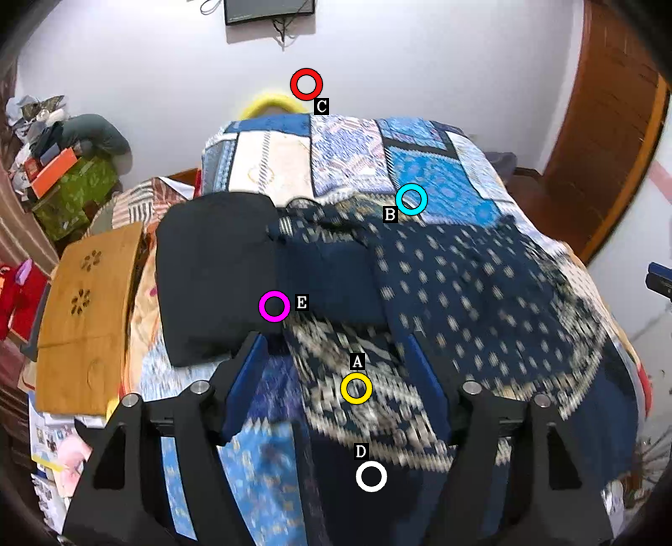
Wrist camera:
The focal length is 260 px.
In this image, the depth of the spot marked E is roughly 9.5 inches.
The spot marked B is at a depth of 18.8 inches.
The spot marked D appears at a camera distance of 7.1 inches.
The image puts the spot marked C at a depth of 40.4 inches.
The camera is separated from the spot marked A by 9.3 inches.
